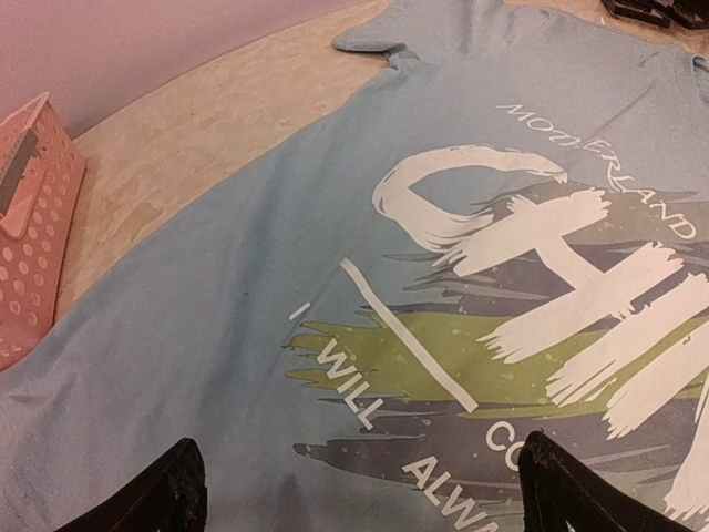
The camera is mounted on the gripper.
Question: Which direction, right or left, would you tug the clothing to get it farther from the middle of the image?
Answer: Right

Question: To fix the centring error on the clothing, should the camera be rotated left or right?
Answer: Right

